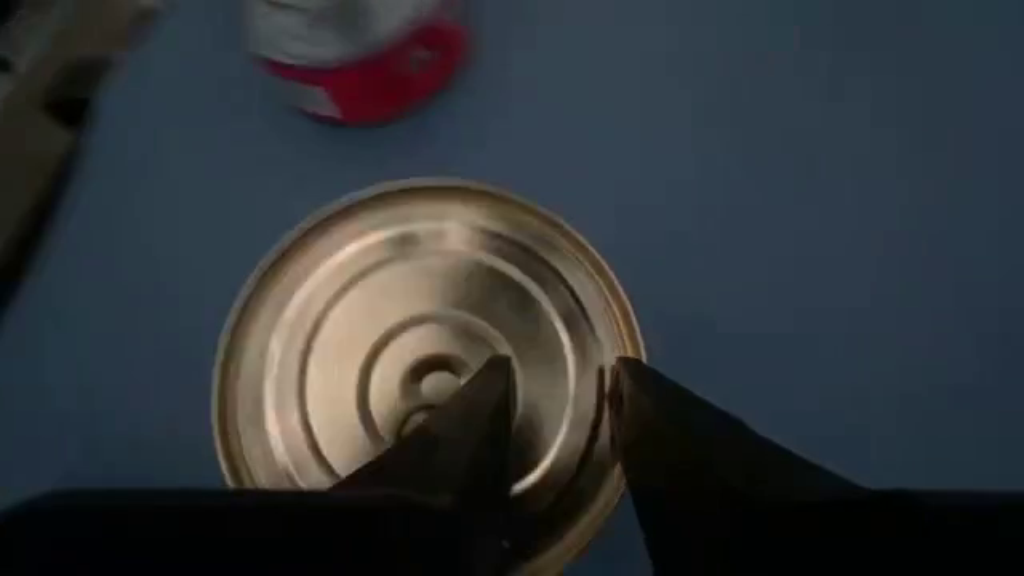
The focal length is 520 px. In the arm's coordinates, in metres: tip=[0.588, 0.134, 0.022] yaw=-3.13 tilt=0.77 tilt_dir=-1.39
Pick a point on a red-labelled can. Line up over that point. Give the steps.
Red-labelled can: pixel (343, 53)
Spot straight below the gripper: (567, 379)
Error right in the picture ≈ -0.065 m
Error up in the picture ≈ 0.104 m
Picture right, in the arm's axes = (cos(yaw), sin(yaw)) = (cos(-3.13), sin(-3.13)) = (-1.000, -0.012)
Picture up, in the arm's axes = (-sin(yaw), cos(yaw)) = (0.012, -1.000)
Move = error right × picture right + error up × picture up = -0.065 × (-1.000, -0.012) + 0.104 × (0.012, -1.000) = (0.066, -0.103) m
Target = tip + move = (0.588, 0.134) + (0.066, -0.103) = (0.654, 0.031) m
Distance to move = √(0.066² + (-0.103)²) = 0.122 m
Lined up already (within 0.02 m)? 0.122 ≥ 0.02, so no
